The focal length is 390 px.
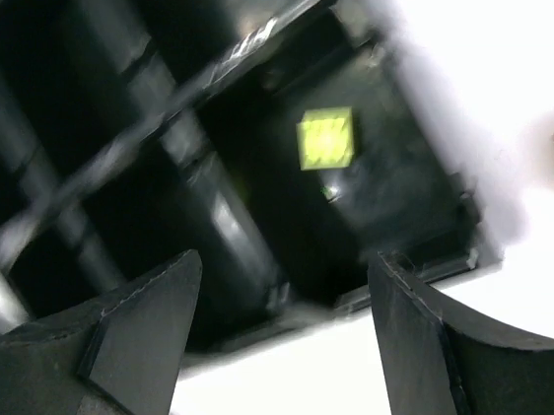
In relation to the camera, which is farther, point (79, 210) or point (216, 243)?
point (216, 243)

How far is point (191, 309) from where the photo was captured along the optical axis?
14.2cm

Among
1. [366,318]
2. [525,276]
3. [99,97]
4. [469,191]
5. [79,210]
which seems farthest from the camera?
[99,97]

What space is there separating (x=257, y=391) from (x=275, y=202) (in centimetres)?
20.6

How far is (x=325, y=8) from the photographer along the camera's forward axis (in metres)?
0.166

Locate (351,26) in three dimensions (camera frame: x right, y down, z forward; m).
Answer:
(0.033, -0.081, 0.170)

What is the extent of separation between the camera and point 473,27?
0.217m

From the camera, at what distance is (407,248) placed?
26.8 cm

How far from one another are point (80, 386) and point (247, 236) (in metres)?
0.155

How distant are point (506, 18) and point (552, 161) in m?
0.087

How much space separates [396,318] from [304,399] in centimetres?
28.1

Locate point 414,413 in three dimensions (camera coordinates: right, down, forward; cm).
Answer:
(3.2, 4.8, 8.7)

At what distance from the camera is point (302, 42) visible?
0.175 meters

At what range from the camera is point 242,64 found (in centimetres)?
18.9

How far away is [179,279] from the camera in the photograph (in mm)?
127

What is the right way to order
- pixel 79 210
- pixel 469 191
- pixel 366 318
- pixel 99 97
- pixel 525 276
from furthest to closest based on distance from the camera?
pixel 99 97 → pixel 366 318 → pixel 79 210 → pixel 525 276 → pixel 469 191

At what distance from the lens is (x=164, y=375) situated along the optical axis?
113 millimetres

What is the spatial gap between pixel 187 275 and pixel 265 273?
9.6 cm

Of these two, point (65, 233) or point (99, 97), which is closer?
point (65, 233)

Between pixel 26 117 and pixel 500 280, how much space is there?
346 mm

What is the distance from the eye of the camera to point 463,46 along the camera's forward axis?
8.74 inches

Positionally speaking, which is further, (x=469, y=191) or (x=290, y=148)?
(x=290, y=148)

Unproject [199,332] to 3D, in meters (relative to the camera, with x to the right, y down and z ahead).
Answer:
(-0.064, 0.104, 0.322)
